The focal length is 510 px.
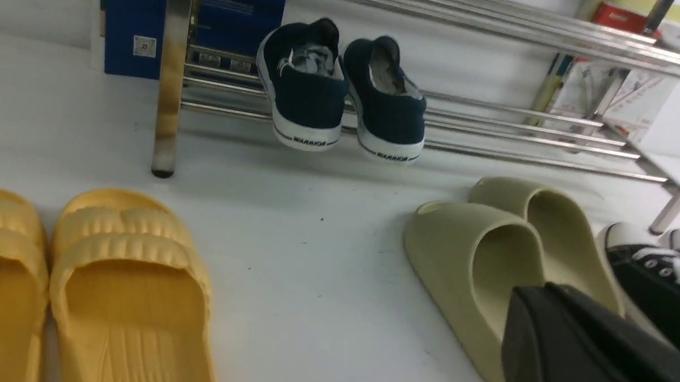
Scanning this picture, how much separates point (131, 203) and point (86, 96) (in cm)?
23.6

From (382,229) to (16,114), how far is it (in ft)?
1.29

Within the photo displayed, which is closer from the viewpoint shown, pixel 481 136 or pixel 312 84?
pixel 312 84

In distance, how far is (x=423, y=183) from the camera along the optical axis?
2.077 feet

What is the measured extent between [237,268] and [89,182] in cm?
16.6

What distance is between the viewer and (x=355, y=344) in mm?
397

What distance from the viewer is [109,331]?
0.33 metres

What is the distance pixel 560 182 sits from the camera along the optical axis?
73.4 centimetres

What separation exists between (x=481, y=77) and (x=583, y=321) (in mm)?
746

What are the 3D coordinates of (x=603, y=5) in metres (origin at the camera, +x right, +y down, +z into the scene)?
(0.371, -0.261, 0.724)

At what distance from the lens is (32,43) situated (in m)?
0.66

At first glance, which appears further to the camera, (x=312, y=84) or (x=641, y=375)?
(x=312, y=84)

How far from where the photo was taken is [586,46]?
564 millimetres

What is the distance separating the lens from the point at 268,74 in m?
0.53

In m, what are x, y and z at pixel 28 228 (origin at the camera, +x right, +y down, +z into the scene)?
(-0.214, 0.026, 0.357)

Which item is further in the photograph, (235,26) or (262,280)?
(235,26)

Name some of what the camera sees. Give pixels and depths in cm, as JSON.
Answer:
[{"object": "red box", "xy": [621, 19], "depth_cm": 73.2}]

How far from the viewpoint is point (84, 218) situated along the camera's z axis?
1.201 feet
